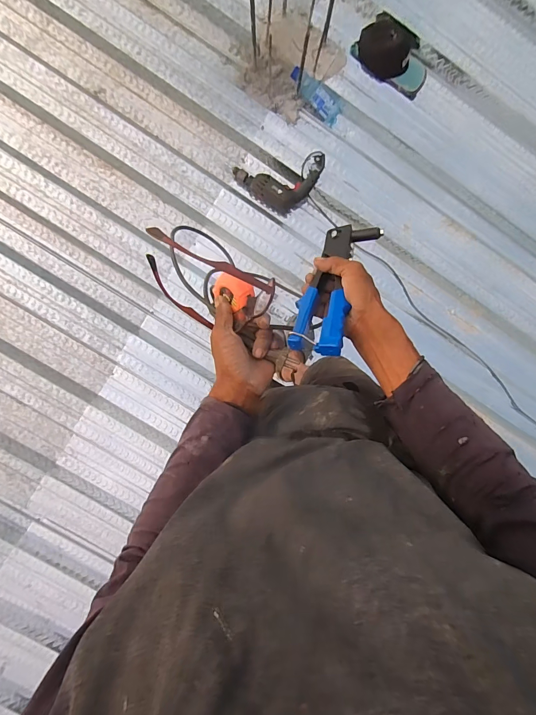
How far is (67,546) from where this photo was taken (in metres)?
1.462

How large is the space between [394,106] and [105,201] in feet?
3.834

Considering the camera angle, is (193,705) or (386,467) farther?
(386,467)

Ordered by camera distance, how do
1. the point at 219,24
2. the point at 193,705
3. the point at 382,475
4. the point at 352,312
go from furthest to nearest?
the point at 219,24 > the point at 352,312 > the point at 382,475 > the point at 193,705

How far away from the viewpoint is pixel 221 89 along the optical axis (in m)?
1.289

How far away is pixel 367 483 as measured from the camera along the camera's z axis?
339 millimetres

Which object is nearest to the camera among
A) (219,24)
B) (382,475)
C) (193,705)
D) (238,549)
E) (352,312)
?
(193,705)

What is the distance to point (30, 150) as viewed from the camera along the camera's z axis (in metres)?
1.338

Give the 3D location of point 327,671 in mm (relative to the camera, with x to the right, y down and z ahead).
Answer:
(27, 145, 163)

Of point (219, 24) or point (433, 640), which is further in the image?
point (219, 24)

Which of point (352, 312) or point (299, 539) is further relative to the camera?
point (352, 312)

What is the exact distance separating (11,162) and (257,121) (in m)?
0.920

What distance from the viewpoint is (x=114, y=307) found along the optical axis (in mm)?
1403

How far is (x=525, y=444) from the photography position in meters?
1.514

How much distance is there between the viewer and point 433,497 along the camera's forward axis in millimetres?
338

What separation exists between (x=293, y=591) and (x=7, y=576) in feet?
5.981

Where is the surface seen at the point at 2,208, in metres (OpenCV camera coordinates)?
(-1.015, -0.569, 1.351)

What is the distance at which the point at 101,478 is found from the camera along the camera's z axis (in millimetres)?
1474

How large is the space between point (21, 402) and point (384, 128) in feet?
5.837

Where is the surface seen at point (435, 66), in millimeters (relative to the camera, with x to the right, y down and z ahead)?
(641, -1112, 1350)

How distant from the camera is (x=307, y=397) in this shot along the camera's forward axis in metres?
0.482

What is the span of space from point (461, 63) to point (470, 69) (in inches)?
1.60

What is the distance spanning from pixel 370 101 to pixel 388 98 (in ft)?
0.220
